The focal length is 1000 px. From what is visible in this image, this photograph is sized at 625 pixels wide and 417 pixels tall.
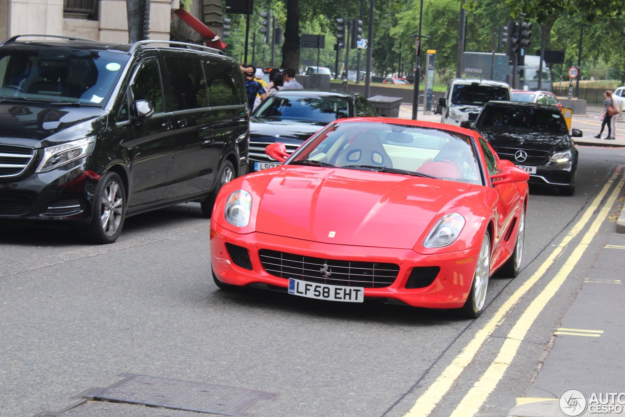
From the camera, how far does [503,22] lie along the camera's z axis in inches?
2849

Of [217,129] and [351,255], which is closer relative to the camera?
[351,255]

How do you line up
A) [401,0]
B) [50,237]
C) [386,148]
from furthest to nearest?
[401,0] → [50,237] → [386,148]

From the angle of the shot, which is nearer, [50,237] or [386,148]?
[386,148]

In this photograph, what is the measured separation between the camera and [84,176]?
9.02 m

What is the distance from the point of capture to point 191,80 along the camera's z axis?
446 inches

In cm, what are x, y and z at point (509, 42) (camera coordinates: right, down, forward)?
(718, -603, 3621)

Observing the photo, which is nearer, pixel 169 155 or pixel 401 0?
pixel 169 155

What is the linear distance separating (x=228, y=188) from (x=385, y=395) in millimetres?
2676

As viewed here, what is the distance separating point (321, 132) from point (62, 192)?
95.8 inches

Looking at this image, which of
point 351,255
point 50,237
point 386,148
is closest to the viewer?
point 351,255

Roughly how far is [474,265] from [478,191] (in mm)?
923

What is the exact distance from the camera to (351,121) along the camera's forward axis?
8.39m

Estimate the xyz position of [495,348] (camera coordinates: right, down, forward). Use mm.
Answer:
(1106, 846, 6018)

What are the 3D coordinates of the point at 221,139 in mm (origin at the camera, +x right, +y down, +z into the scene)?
(-1092, -833, 11963)

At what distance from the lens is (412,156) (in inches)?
311

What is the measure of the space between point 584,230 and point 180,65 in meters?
5.51

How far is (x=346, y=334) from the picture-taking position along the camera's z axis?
20.2 ft

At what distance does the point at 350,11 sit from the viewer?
44.6 metres

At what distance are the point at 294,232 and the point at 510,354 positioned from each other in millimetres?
1614

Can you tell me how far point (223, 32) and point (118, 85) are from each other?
32.8m

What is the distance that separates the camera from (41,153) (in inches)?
349

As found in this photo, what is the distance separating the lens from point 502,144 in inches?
659
